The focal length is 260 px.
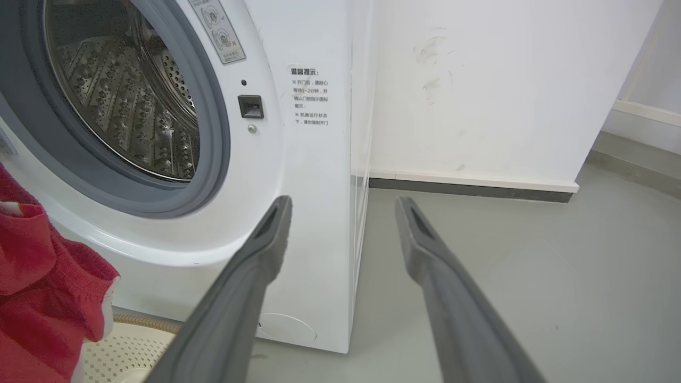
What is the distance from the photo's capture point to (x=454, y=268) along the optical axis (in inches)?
3.02

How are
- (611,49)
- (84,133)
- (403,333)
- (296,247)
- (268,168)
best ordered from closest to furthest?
(268,168)
(296,247)
(84,133)
(403,333)
(611,49)

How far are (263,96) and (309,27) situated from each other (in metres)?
0.08

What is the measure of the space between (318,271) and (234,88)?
24.5 centimetres

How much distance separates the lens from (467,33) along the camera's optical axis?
67.7 centimetres

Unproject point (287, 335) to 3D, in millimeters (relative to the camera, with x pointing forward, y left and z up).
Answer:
(485, 97, -274)

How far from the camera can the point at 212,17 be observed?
0.709 feet

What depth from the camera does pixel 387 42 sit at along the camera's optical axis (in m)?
0.72

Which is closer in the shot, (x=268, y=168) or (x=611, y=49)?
(x=268, y=168)

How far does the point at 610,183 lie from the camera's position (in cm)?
95.4

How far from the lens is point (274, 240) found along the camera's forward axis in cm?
8.6

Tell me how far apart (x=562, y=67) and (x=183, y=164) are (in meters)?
1.00

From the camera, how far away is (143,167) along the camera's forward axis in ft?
1.50

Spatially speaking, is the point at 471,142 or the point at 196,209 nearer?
the point at 196,209

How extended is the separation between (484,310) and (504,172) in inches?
37.33

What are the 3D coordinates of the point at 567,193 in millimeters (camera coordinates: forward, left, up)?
(855, -768, -18)

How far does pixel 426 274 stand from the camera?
82mm

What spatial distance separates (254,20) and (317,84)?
0.213 ft

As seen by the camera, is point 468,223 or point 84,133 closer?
point 84,133

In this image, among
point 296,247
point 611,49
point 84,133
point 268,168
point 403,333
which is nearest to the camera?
point 268,168

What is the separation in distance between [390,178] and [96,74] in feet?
2.73

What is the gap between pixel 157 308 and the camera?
0.52m

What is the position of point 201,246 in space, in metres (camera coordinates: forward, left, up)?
(0.397, 0.209, -0.088)
